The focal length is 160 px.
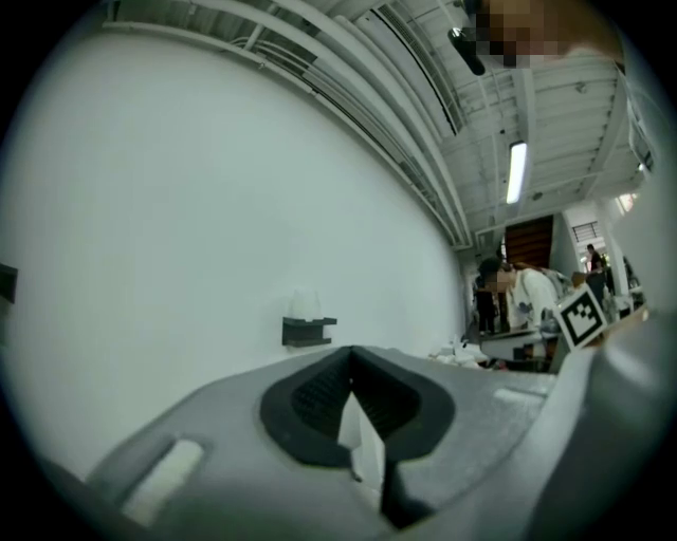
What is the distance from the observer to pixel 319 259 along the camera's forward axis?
755 mm

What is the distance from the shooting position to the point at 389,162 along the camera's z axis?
1466 mm

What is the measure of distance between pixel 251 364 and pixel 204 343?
172mm

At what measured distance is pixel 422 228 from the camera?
6.647 feet

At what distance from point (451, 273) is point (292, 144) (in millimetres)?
3462

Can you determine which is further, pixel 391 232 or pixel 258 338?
pixel 391 232

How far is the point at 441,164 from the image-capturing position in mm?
1447

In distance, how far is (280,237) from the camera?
62.6 centimetres

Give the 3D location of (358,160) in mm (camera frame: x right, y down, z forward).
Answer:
(136, -938, 1209)

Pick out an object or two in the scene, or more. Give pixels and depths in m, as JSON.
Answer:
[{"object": "roll", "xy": [305, 305], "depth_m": 0.646}]

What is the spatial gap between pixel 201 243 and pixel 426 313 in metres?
1.94

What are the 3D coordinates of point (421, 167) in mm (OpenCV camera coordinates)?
(902, -1160, 1527)

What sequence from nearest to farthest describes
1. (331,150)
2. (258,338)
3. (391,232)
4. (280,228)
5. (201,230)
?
1. (201,230)
2. (258,338)
3. (280,228)
4. (331,150)
5. (391,232)

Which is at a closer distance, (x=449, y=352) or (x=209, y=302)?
(x=209, y=302)

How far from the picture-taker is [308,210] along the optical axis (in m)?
0.75

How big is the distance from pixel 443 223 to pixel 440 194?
832mm

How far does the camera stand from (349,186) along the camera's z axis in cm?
104.0

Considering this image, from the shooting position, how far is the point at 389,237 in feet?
4.28
